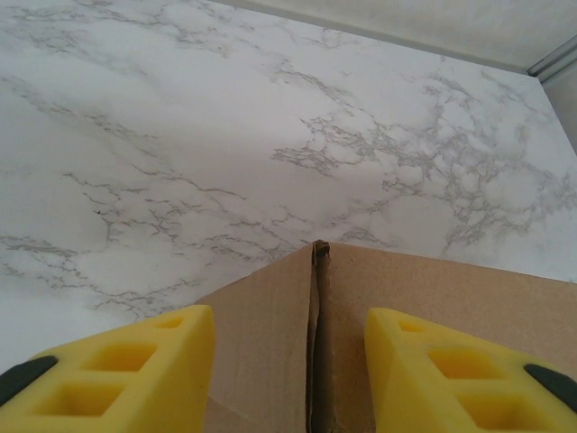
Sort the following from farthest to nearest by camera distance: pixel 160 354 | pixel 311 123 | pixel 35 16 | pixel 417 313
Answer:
pixel 311 123 > pixel 35 16 > pixel 417 313 > pixel 160 354

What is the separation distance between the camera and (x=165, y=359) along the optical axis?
65 mm

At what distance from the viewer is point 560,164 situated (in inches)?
21.05

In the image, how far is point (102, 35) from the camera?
10.80 inches

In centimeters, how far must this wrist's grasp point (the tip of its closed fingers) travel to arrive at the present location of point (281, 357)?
1.8

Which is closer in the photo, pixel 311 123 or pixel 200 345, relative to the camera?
pixel 200 345

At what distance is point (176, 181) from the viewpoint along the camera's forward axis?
258mm

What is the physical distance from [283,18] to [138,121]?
0.689 feet

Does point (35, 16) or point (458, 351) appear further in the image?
point (35, 16)

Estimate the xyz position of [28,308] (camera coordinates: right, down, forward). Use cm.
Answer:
(-14.4, 5.2, 19.4)

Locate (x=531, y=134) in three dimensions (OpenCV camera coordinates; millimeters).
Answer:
(369, -121, 528)

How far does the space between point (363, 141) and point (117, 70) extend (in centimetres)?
23.0

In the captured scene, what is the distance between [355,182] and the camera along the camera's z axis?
33.5 cm

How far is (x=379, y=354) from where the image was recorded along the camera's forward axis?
0.083 metres

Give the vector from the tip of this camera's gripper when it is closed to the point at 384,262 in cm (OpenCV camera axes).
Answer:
(3.1, -1.4, 2.0)

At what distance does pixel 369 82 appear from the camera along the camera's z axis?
1.310 feet

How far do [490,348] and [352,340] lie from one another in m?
0.036

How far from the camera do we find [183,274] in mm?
237

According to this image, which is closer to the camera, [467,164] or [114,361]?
[114,361]

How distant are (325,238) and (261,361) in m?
0.188

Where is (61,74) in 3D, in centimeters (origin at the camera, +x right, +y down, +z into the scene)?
(-16.1, -10.0, 24.9)

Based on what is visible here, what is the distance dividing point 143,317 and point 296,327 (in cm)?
14.8

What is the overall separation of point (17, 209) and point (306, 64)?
0.931 feet

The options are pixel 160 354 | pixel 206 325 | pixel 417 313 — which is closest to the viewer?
pixel 160 354

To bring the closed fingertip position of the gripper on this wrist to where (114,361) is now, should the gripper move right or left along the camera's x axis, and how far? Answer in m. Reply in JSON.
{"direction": "left", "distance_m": 0.036}

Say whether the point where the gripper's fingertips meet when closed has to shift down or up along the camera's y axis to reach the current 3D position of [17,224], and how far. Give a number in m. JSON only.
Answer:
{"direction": "up", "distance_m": 0.024}

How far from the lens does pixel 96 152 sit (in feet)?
0.788
